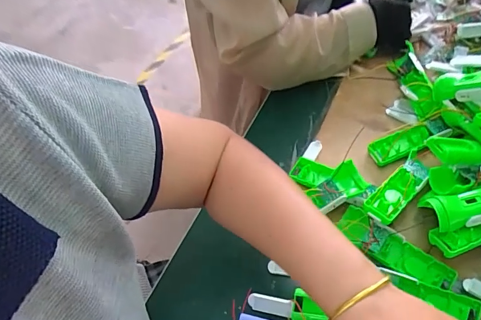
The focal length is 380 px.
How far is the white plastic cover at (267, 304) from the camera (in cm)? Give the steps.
Endpoints: (247, 300), (292, 310)
Physical span ≈ 5.8 cm
Span in the image = √((292 − 247)² + (310 − 300)²) = 46 px
Depth = focal length × physical span ÷ span in the image = 380 × 5.8 ÷ 46 = 47.9 cm
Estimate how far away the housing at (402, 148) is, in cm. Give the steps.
Endpoints: (371, 158), (429, 131)
Physical span ≈ 9.9 cm
Span in the image = √((429 − 371)² + (158 − 131)²) = 64 px
Depth = focal length × physical span ÷ span in the image = 380 × 9.9 ÷ 64 = 58.8 cm
